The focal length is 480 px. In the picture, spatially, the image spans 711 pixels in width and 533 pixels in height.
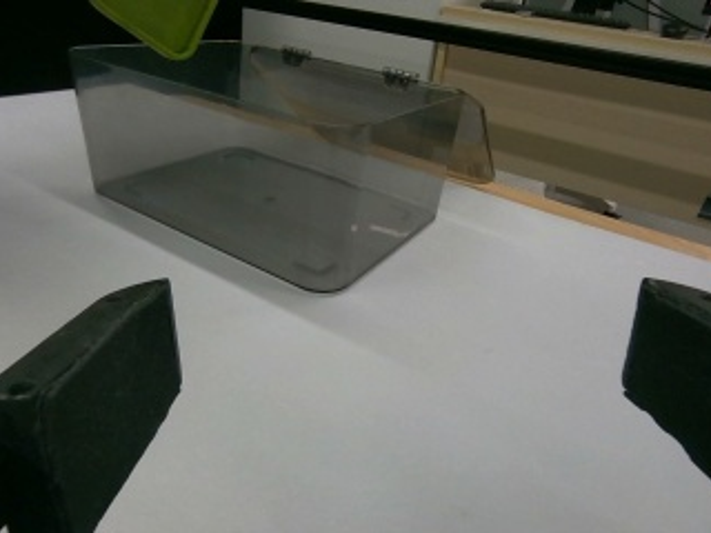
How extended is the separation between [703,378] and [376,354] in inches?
6.87

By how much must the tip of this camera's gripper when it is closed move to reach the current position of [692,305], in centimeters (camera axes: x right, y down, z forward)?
(4.4, 0.0, -3.5)

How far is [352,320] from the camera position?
0.859 ft

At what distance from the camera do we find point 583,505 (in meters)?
0.180

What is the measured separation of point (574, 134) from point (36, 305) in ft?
4.588

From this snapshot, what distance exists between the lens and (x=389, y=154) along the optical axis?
267 millimetres

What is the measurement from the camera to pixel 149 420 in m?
0.081

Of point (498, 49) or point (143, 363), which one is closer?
point (143, 363)

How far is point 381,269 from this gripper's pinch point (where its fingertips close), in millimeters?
199

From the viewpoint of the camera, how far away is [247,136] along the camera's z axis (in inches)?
10.05

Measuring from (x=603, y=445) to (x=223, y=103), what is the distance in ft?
0.802

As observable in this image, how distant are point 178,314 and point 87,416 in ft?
0.642

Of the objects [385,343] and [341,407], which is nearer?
[341,407]

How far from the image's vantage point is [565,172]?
4.604 feet

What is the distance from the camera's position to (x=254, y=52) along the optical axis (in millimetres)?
429

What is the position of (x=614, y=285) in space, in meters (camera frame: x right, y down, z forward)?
(0.176, 0.013, 0.326)

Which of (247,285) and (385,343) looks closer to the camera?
(385,343)

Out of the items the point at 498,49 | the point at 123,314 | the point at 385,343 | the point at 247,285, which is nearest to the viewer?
the point at 123,314

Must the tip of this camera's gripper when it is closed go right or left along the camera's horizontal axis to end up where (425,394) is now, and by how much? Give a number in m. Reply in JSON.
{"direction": "right", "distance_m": 0.022}

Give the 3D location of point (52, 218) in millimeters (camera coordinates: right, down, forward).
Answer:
(-202, -32, 321)

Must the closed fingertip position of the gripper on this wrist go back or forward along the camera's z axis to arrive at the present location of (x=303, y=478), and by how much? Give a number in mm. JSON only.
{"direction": "forward", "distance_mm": 65}

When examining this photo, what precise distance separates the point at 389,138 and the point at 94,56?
0.219 m

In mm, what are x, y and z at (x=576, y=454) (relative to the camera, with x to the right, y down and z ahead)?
(92, 78, 200)

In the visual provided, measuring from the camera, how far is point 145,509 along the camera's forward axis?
161 mm

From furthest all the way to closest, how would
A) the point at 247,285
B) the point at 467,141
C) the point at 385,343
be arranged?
1. the point at 467,141
2. the point at 247,285
3. the point at 385,343

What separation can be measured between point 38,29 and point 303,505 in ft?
4.158

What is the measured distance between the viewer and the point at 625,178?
132.1 centimetres
